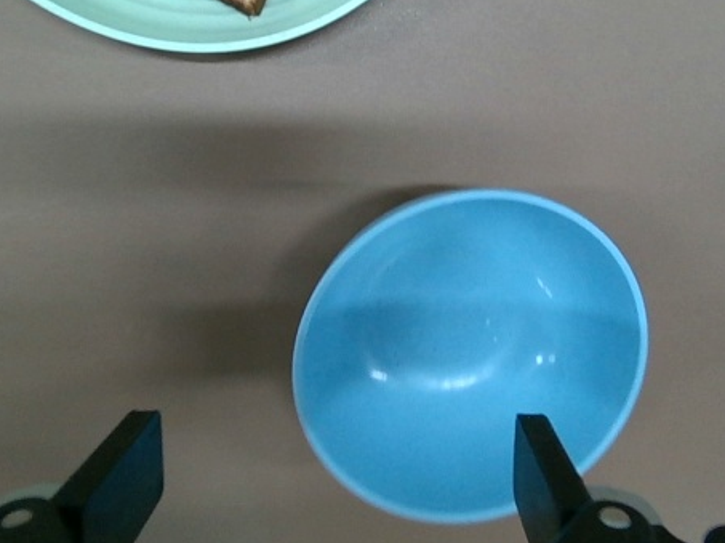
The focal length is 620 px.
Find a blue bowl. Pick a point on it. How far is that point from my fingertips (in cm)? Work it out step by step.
Where the fingertips would meet: pixel (340, 429), depth ≈ 16.4 cm
Blue bowl: pixel (479, 308), depth ≈ 27.3 cm
Forward = object depth - fingertip depth = 27.3 - 16.4 = 10.9 cm
Right of the fingertips ≈ 5.4 cm
Down from the fingertips ≈ -1.2 cm
Distance = √(forward² + right² + down²) = √(10.9² + 5.4² + (-1.2)²) = 12.2 cm
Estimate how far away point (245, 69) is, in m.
0.247
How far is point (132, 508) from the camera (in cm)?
13.3
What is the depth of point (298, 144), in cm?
25.6
